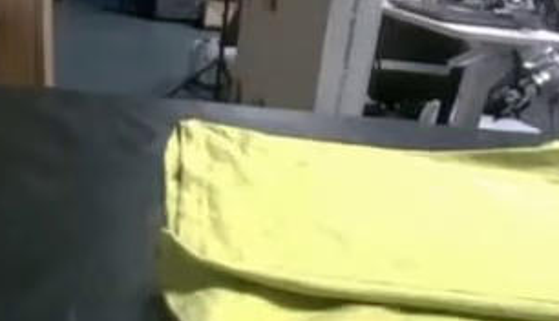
The surface at (289, 192) is less than 30 inches from camera, true?
Answer:
yes
depth from camera for the surface at (337, 179)
A rough figure will do.
Answer:
18 inches
Of the surface at (506, 243) and the surface at (75, 285), which has the smaller depth?
Answer:
the surface at (75, 285)
I need the actual distance from the surface at (289, 192) to the surface at (483, 243), not the on-screen one. A rough figure will do.
Answer:
5 inches
Distance of the surface at (99, 124) from the lens? A rough figure will do.
Answer:
20 inches
does the camera sit more than 31 inches from the surface at (483, 243)
Answer:
no
I want to know how far the surface at (505, 201) is from the camera. A rough figure will do.
Answer:
19 inches
